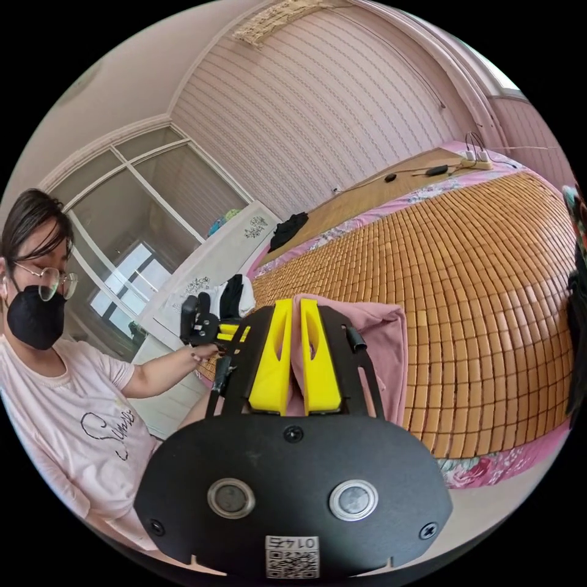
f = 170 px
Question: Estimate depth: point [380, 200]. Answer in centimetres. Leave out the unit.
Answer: 78.9

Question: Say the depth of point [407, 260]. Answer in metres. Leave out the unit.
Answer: 0.420

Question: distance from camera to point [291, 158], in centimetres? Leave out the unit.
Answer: 139.4

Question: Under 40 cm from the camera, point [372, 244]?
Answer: no

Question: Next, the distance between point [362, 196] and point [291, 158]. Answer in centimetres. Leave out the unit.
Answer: 94.2

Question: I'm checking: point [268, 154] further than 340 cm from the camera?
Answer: no

